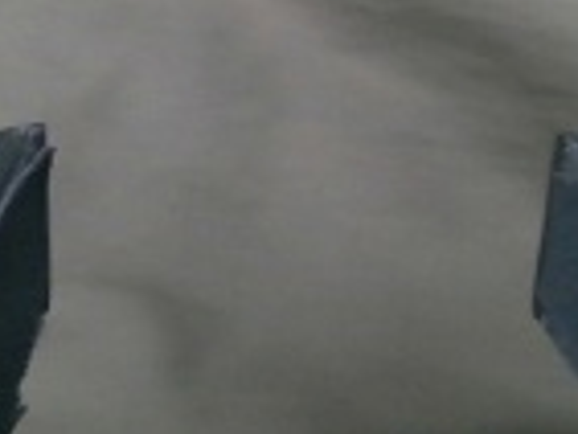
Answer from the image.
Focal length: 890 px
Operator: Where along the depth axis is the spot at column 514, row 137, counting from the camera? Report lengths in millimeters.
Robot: 175 mm
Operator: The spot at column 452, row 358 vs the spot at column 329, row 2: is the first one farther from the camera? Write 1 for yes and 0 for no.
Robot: 0
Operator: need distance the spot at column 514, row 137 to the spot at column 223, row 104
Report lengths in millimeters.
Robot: 58 mm
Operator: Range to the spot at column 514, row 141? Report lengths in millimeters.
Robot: 175 mm
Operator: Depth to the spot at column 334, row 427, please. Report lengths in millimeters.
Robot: 153 mm
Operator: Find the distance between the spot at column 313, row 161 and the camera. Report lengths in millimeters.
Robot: 175 mm
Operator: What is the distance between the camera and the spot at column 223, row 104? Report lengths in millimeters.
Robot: 182 mm
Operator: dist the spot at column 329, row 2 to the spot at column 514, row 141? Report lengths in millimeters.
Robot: 50 mm
